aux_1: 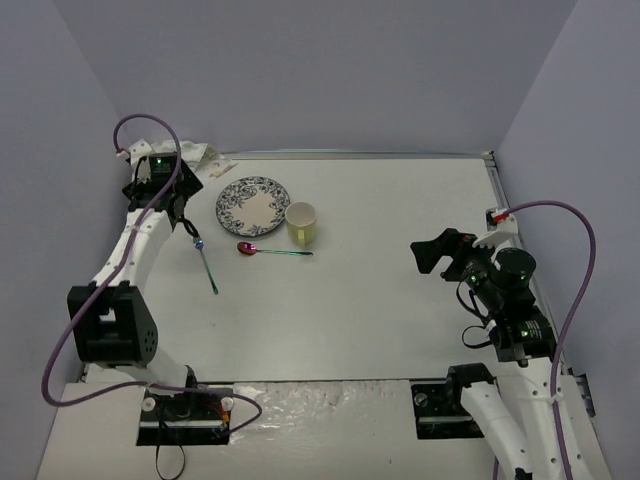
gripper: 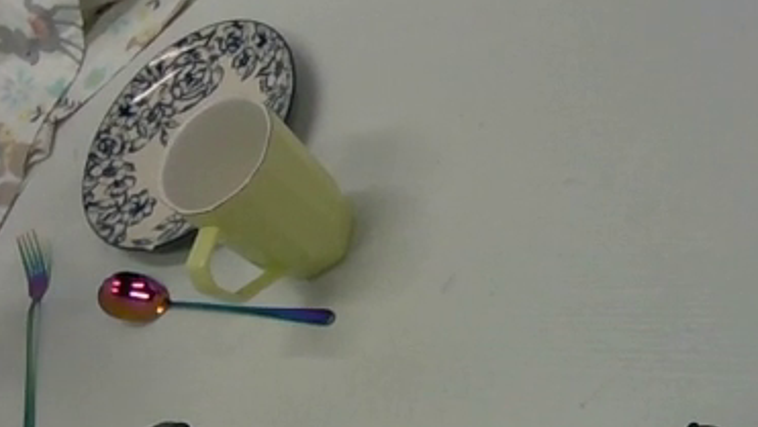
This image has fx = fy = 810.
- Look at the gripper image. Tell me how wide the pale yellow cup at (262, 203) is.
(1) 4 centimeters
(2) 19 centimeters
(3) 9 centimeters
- (3) 9 centimeters
